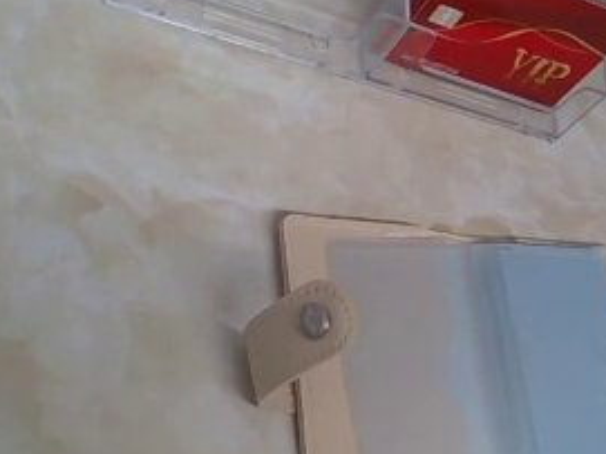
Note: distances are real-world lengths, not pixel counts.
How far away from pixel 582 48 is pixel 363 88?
3.42 inches

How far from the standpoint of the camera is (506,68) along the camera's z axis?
0.340m

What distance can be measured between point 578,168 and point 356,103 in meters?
0.111

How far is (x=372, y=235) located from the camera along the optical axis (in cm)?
29.8

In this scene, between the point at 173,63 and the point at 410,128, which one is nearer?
the point at 173,63

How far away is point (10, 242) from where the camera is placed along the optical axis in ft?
0.779

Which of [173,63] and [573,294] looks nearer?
[173,63]

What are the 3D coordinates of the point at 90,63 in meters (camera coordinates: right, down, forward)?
(-0.065, -0.050, 0.271)

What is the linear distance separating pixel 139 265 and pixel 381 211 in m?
0.093

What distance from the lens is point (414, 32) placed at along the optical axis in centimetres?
31.8

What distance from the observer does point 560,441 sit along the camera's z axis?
296mm

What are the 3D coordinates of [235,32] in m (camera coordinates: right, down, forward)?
(-0.023, -0.067, 0.304)

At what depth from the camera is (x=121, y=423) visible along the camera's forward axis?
0.233 m

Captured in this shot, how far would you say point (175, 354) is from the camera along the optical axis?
9.79 inches

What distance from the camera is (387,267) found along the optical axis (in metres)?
0.292

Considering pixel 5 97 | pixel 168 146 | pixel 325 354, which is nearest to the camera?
pixel 325 354

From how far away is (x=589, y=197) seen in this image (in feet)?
1.210

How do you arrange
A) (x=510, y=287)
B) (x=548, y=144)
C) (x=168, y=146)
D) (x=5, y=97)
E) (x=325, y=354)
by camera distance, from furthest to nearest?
(x=548, y=144) → (x=510, y=287) → (x=168, y=146) → (x=5, y=97) → (x=325, y=354)

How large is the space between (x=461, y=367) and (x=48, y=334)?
13.2cm

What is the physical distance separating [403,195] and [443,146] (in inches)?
1.33

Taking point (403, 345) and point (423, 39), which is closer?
point (403, 345)

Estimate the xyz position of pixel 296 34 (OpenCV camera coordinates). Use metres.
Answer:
(-0.002, -0.069, 0.318)

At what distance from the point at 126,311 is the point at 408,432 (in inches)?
3.67
